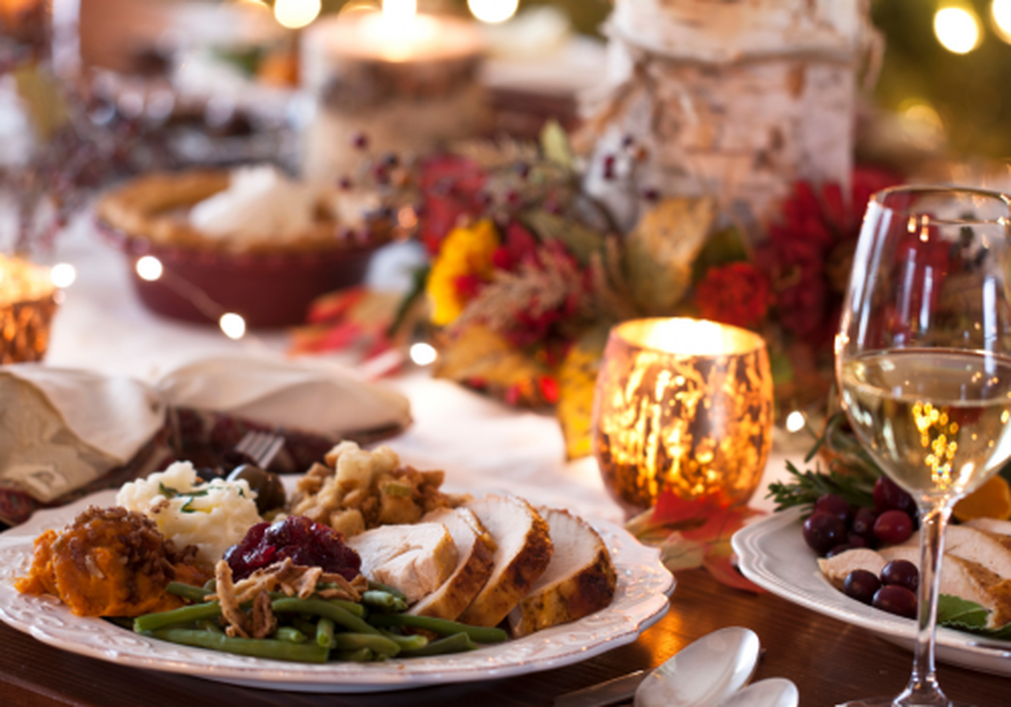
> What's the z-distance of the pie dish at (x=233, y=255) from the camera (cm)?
121.4cm
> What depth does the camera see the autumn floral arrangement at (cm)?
110.3cm
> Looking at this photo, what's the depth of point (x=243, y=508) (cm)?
78.1cm
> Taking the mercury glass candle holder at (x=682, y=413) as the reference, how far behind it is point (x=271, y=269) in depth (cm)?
37.2cm
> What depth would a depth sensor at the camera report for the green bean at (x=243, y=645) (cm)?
70.6cm
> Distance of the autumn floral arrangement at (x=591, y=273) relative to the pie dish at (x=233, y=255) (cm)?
28.3cm
